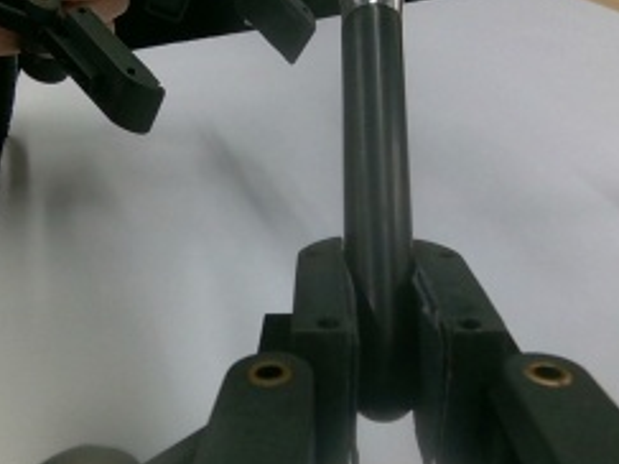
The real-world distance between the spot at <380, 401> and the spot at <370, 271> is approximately 0.020 m.
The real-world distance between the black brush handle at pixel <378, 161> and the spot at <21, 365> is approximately 0.197 m.
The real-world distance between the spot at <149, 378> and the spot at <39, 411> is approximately 0.041 m.
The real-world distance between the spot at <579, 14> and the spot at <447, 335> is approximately 0.508 m.
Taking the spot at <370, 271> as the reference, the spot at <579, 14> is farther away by 0.396 m.
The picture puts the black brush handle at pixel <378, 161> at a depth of 0.088 m.
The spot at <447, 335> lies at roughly 0.071 m from the camera.
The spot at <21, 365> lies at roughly 0.223 m from the camera.
